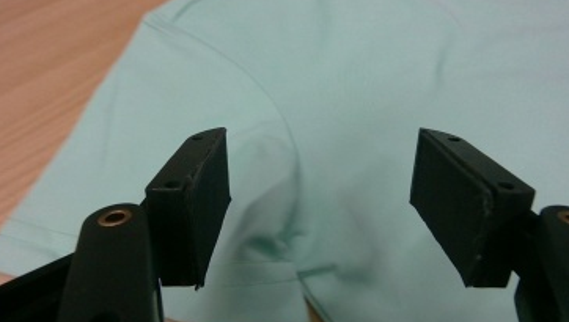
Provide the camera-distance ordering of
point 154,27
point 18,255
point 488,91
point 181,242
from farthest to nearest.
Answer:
point 154,27 → point 488,91 → point 18,255 → point 181,242

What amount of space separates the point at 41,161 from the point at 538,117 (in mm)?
220

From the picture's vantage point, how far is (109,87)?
6.65 inches

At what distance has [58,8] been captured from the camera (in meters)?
0.200

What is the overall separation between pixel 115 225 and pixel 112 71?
0.133 metres

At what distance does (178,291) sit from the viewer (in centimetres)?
12.1

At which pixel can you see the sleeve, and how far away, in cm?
(173,121), 15.6 cm

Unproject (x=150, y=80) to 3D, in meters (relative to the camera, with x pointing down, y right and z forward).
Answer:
(-0.040, -0.066, 0.169)

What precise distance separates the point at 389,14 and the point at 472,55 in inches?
1.91

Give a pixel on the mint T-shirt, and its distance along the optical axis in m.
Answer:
[400, 65], 0.165 m

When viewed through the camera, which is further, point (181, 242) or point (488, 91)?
point (488, 91)

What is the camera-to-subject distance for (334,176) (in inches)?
5.48

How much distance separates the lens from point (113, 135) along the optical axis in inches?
6.09

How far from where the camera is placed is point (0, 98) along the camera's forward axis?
0.556 feet

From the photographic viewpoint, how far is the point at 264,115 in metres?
0.156

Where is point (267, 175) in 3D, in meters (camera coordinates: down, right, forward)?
(0.006, -0.007, 0.141)

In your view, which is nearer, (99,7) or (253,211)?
(253,211)

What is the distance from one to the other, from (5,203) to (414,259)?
0.163 meters

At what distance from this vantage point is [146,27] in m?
0.188
